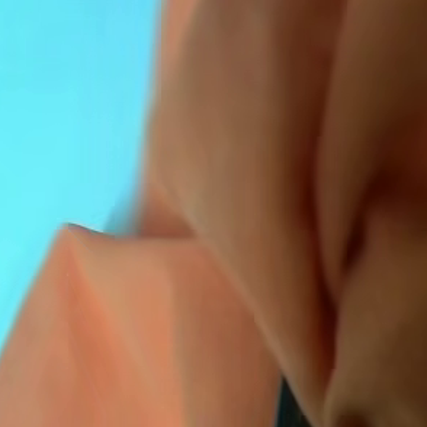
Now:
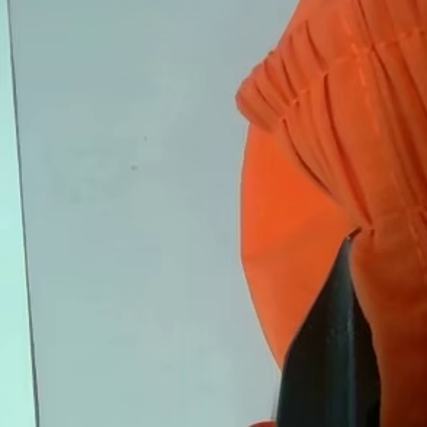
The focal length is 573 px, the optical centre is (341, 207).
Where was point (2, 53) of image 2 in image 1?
out of view
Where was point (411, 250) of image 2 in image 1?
moved
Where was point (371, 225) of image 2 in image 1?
moved
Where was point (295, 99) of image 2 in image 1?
moved
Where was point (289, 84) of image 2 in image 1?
moved
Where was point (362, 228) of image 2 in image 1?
moved
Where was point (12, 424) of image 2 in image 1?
out of view
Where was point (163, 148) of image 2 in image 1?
out of view
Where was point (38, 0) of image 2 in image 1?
out of view
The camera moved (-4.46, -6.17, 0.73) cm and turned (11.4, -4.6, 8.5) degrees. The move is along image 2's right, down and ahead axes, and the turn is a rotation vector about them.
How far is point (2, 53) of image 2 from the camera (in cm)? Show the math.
In image 1: out of view, so can't triangulate
Depth: about 36.0 cm
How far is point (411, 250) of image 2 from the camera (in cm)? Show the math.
In image 1: it moved, so can't triangulate
Depth: about 6.1 cm
